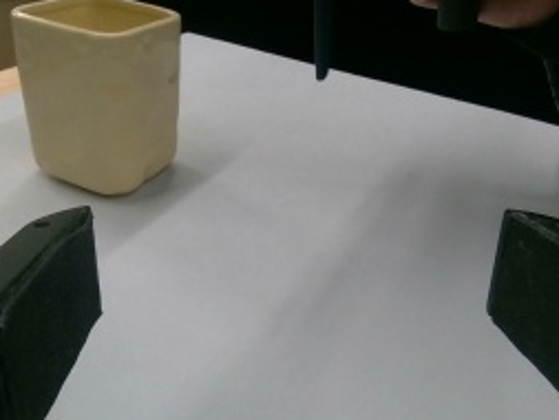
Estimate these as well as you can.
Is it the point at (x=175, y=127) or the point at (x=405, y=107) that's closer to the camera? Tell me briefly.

Should be the point at (x=175, y=127).

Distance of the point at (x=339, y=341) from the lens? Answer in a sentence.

That's 0.250m.

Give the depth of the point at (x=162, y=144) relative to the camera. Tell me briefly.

0.337m from the camera.

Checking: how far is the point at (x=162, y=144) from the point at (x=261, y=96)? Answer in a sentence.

It's about 0.196m.

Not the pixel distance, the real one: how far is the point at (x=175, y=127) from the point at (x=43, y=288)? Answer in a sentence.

I'd say 0.294m.

